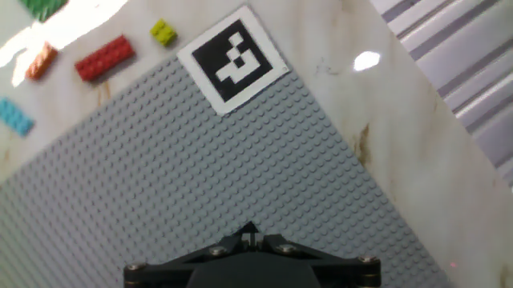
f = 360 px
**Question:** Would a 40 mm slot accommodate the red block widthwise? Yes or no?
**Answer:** Yes

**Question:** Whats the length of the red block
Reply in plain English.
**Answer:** around 51 mm

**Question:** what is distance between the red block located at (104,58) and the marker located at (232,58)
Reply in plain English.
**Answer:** Roughly 106 mm.

